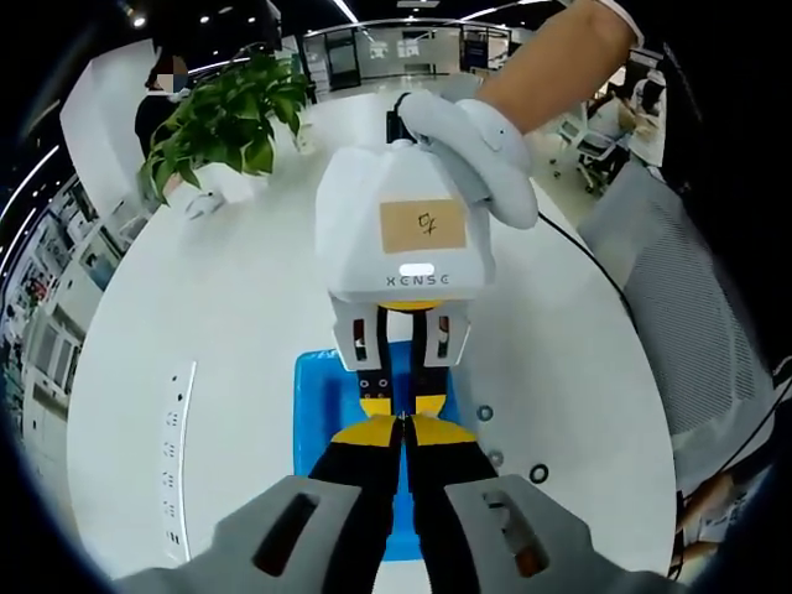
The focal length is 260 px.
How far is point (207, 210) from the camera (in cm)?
48.5
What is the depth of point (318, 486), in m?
0.05
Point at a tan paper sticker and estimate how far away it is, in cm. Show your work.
Position in the image: (425, 223)
Edges: (382, 228), (464, 223)
Apparent span = sqrt((464 - 382)**2 + (228 - 223)**2) = 82 px
Physical span ~ 2.5 cm
Depth = focal length * physical span / apparent span = 260 * 2.5 / 82 = 7.9 cm
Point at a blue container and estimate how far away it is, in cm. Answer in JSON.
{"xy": [326, 389], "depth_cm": 22.8}
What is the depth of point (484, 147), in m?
0.07
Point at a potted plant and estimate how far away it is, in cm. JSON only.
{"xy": [218, 145], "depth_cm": 30.8}
